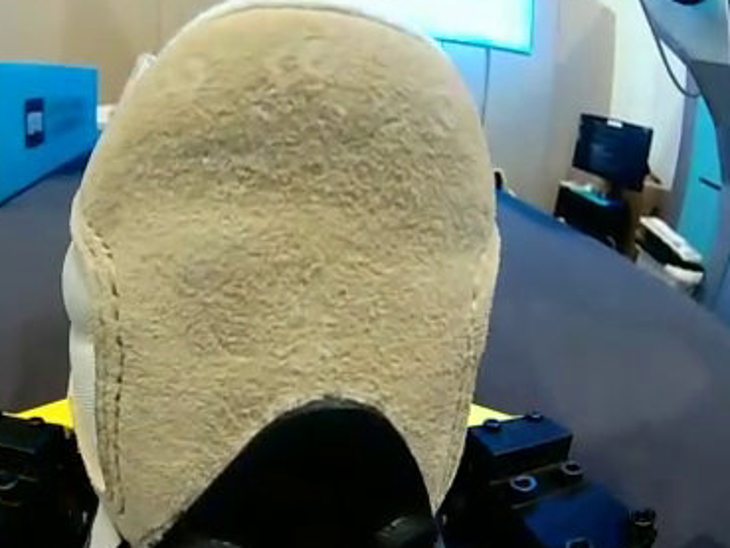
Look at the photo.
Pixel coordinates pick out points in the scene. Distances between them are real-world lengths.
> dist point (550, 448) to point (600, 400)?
About 0.134 m.
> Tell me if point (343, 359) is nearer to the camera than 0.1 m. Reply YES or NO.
YES.
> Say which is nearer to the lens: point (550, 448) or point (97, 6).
Point (550, 448).
